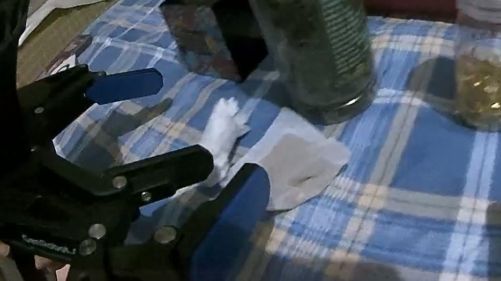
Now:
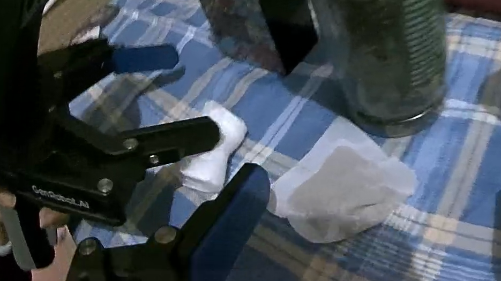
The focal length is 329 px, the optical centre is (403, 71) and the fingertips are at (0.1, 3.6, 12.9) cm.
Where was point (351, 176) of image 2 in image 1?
[295, 156]
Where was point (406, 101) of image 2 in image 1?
[337, 88]
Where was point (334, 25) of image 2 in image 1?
[268, 26]
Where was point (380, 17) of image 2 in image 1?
[304, 14]
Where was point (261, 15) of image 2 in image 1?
[218, 28]
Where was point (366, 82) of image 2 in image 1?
[302, 76]
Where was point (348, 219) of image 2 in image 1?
[292, 191]
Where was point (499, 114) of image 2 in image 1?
[425, 97]
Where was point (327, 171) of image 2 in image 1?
[275, 154]
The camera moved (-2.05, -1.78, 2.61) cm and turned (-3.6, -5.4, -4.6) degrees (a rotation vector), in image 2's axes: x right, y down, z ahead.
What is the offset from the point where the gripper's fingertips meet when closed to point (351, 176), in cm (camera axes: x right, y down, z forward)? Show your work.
Same point in image 1: (295, 156)
Lens distortion: small
Without the rotation = (295, 156) rotated by (3.6, 5.4, 4.6) degrees = (324, 125)
Parallax in y = 125 - 176 = -51 px
Pixels from centre = 125 - 71 = 54 px
Depth = (focal length · move down - pixels from centre · move ahead) / parallax = (329 · (-1.78) - 54 · 2.61) / (-51) = (-585.62 - 140.94) / (-51) = -726.56 / (-51) = 14.2 cm
Right of the camera ≈ -2.3 cm
Down from the camera ≈ 4.8 cm
Offset = (right, down, depth) - fingertips = (-2.3, 4.8, 14.2) - (0.1, 3.6, 12.9) = (-2.4, 1.2, 1.3) cm
Is that point where the fingertips would close? maybe
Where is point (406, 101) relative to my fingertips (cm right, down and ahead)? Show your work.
Same point in image 1: (337, 88)
Lens distortion: small
Without the rotation = (337, 88) rotated by (3.6, 5.4, 4.6) degrees = (368, 63)
Parallax in x = 368 - 406 = -38 px
Pixels from centre = 368 - 403 = -35 px
Depth = (focal length · move right - pixels from centre · move ahead) / parallax = (329 · (-2.05) - (-35) · 2.61) / (-38) = (-674.45 - (-91.35)) / (-38) = -583.1 / (-38) = 15.3 cm
Right of the camera = (x - centre x) · depth / focal length = (406 - 403) · 15.3 / 329 = 0.1 cm
Down from the camera = (y - centre y) · depth / focal length = (101 - 71) · 15.3 / 329 = 1.4 cm
Offset = (right, down, depth) - fingertips = (0.1, 1.4, 15.3) - (0.1, 3.6, 12.9) = (0.0, -2.2, 2.4) cm
Is that point where the fingertips would close? no
